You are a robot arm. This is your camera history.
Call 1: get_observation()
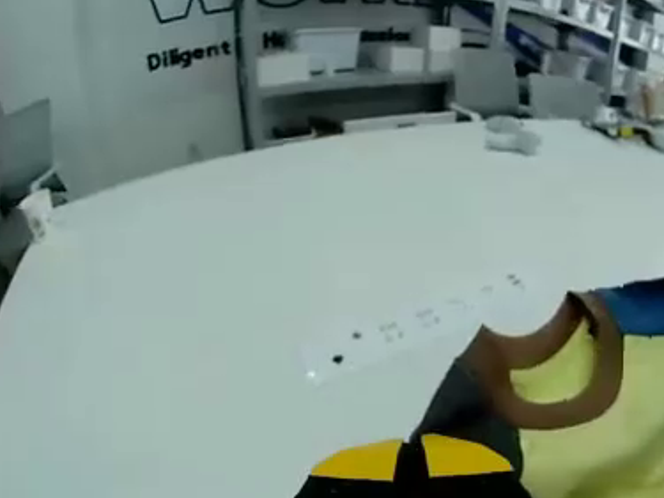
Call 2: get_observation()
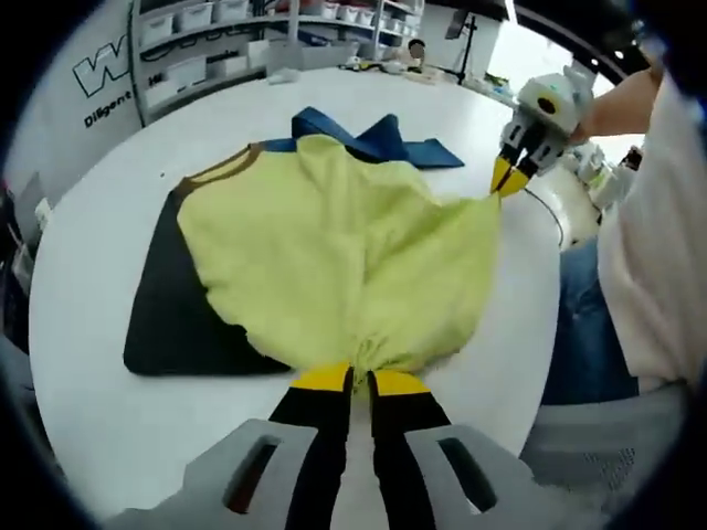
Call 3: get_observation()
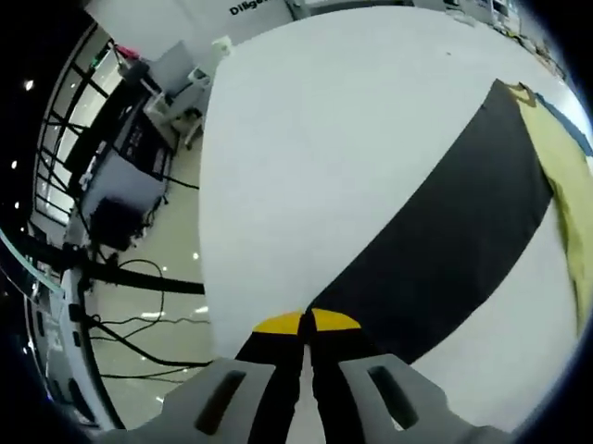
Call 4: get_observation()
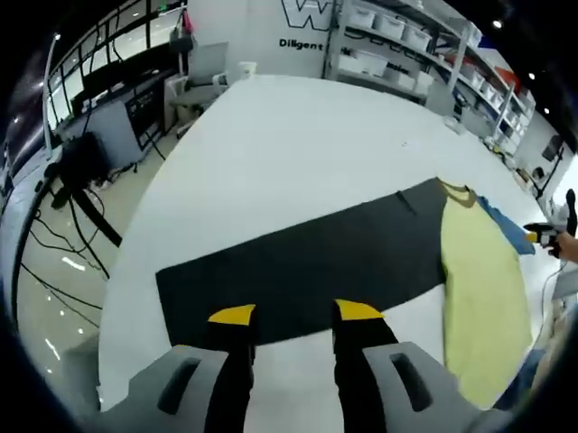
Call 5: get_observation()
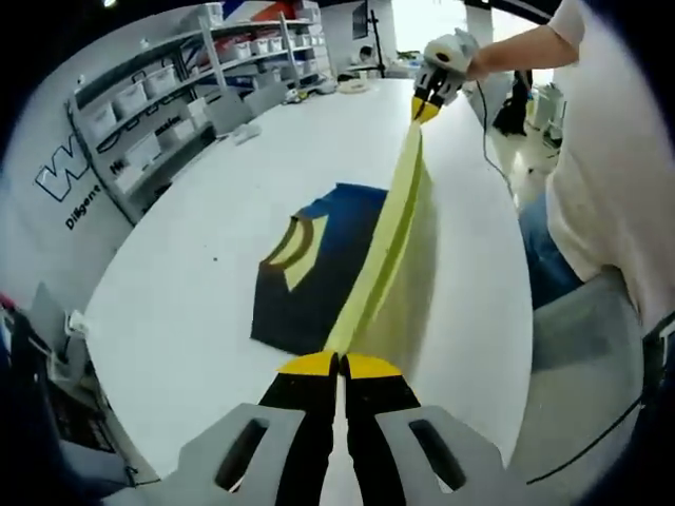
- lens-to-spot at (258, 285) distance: 0.35 meters.
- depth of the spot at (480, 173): 0.47 meters.
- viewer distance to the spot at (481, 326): 0.26 meters.
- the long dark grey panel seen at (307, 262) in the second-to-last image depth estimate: 0.18 meters.
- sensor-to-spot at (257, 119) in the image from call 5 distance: 1.05 meters.
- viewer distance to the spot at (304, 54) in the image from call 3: 0.29 meters.
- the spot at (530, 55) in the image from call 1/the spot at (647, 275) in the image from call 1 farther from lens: The spot at (530, 55) in the image from call 1.
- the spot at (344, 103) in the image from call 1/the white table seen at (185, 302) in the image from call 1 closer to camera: The white table seen at (185, 302) in the image from call 1.
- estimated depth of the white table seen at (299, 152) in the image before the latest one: 0.30 meters.
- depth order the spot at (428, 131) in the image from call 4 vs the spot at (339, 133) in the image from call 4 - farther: The spot at (428, 131) in the image from call 4.
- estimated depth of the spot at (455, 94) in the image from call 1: 1.87 meters.
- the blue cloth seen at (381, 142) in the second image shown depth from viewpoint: 0.33 meters.
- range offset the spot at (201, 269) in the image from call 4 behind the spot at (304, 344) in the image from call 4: 0.03 meters.
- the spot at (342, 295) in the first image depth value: 0.40 meters.
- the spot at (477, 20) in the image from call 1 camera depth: 2.39 meters.
